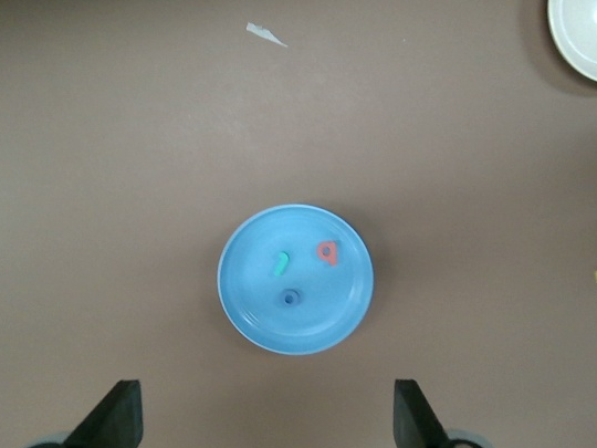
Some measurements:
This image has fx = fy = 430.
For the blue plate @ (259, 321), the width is 19.9 cm.
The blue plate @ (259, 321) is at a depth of 56.5 cm.
